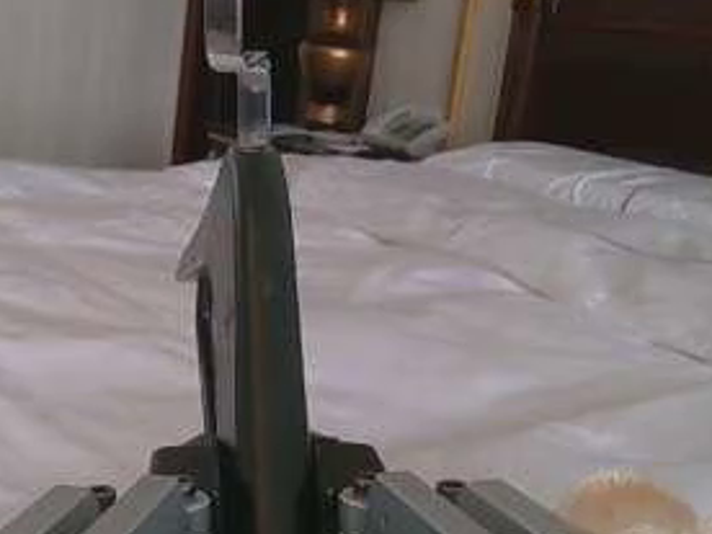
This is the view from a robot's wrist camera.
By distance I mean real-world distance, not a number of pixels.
Distance from the spot at pixel x=638, y=179 to the spot at pixel x=114, y=112? A rough figure will do. Don't use digits.
Eight feet.

Need the farther of the spot at pixel x=501, y=254 and the spot at pixel x=316, y=181 from the camera.
The spot at pixel x=316, y=181.

Which one is deeper in the image, the spot at pixel x=532, y=267 or the spot at pixel x=114, y=112?
The spot at pixel x=114, y=112.

Which is closer to where the photo was taken from, the spot at pixel x=140, y=135 or the spot at pixel x=68, y=197?
The spot at pixel x=68, y=197.

Estimate the real-world distance between the spot at pixel x=140, y=135 and the spot at pixel x=501, y=254. A rough figure will do. Don't use digits.
Ten feet.

